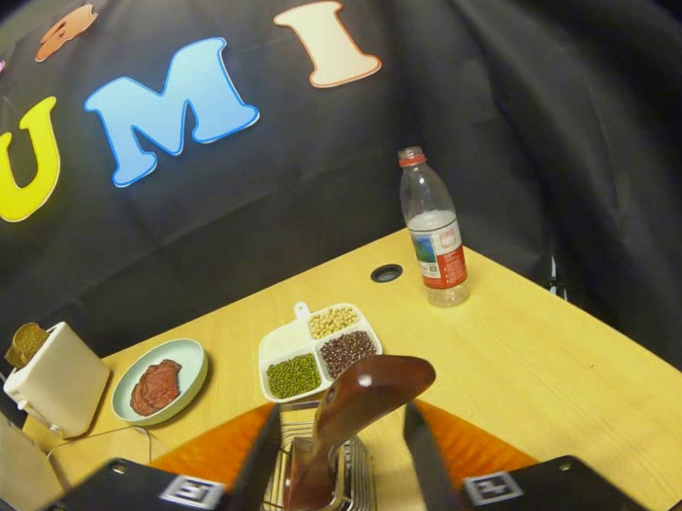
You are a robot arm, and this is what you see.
In this image, which is closer: pixel <336, 103> or the wooden table @ <552, 386>? Use a full sentence.
Out of pixel <336, 103> and the wooden table @ <552, 386>, closest to the camera is the wooden table @ <552, 386>.
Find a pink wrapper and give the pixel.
The camera can't see the pink wrapper from here.
Using depth, how far is pixel <560, 266> from pixel <245, 182>, in cm? Use a full sentence.
The actual distance between pixel <560, 266> and pixel <245, 182> is close to 73.6 cm.
Q: distance between the pale plate @ <162, 384> and pixel <438, 202>, in cm? Use a full sentence.
The vector from the pale plate @ <162, 384> to pixel <438, 202> has a length of 48.6 cm.
